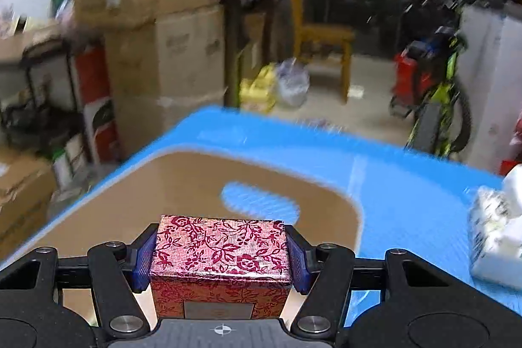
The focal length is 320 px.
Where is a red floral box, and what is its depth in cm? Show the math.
Pixel: (211, 268)
Opposite edges: (151, 265), (290, 272)
Apparent size = √((290 − 151)² + (272 − 265)²) = 139 px
Real size ≈ 4.5 cm
Depth = focal length × real size / apparent size = 320 × 4.5 / 139 = 10.4 cm
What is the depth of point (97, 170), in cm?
98.3
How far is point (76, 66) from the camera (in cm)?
96.7
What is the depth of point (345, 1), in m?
2.617
